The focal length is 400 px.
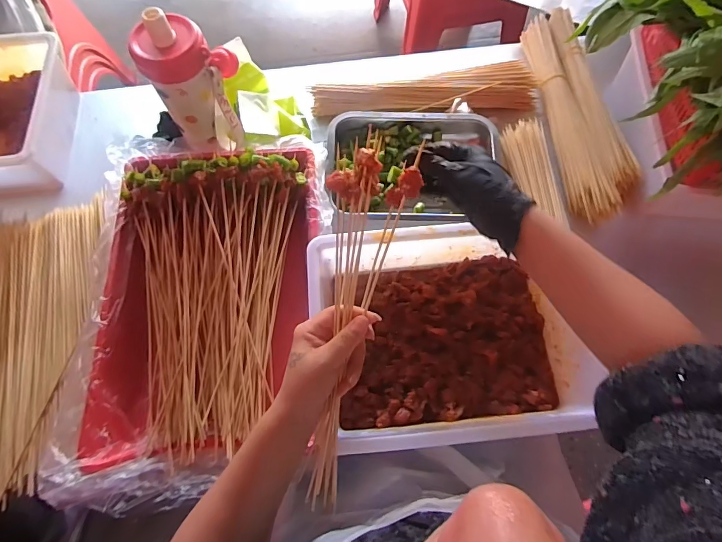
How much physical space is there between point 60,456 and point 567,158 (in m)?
0.746

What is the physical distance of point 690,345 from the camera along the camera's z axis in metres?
0.314

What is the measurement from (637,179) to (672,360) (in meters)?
0.372

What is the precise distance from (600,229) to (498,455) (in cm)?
36.1

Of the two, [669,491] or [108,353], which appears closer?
[669,491]

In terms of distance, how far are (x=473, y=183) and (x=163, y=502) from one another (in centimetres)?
46.3

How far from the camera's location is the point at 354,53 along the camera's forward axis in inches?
62.69

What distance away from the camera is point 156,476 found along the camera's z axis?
433 millimetres

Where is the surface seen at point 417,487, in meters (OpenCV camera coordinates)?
(0.068, 0.262, 0.486)

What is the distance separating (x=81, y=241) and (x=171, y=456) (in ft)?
1.102

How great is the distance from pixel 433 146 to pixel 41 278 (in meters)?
0.545

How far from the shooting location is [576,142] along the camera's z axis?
61.5 centimetres

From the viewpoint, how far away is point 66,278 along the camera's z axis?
0.549 m

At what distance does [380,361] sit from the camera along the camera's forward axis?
0.501 m

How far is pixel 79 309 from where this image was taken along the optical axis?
530 millimetres

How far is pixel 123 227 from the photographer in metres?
0.518

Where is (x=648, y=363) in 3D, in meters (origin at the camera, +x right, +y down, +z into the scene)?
(0.224, 0.072, 0.314)

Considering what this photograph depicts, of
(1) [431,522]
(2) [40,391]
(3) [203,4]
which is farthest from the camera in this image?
(3) [203,4]

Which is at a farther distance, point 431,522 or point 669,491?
point 431,522

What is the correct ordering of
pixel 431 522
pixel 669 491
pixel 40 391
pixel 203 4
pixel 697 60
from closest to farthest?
1. pixel 669 491
2. pixel 431 522
3. pixel 697 60
4. pixel 40 391
5. pixel 203 4

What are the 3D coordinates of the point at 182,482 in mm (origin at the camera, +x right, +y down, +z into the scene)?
(-194, 230, 438)

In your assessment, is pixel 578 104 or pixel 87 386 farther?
pixel 578 104

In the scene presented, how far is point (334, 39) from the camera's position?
1542 millimetres
